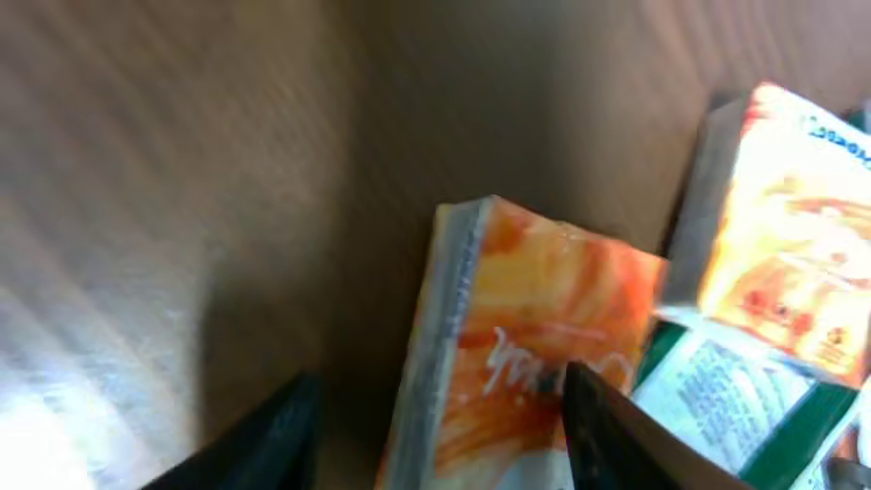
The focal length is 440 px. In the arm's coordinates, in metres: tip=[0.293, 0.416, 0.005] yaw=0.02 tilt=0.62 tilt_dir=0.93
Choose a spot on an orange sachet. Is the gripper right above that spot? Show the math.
Orange sachet: at (524, 339)
Going straight down, the gripper lands at: (430, 405)
Gap right in the image ≈ 0.013 m
Gap up in the image ≈ 0.016 m
Image right, in the arm's axes = (cos(yaw), sin(yaw)) = (cos(0.02), sin(0.02)) = (1.000, 0.020)
Image up, in the arm's axes = (-sin(yaw), cos(yaw)) = (-0.020, 1.000)
Move = gap right * image right + gap up * image up = 0.013 * (1.000, 0.020) + 0.016 * (-0.020, 1.000) = (0.013, 0.016) m
Target = tip + move = (0.293, 0.416) + (0.013, 0.016) = (0.306, 0.432) m
Length of the move = sqrt(0.013^2 + 0.016^2) = 0.021 m
Lined up (within 0.02 m)? 0.021 >= 0.02, so no
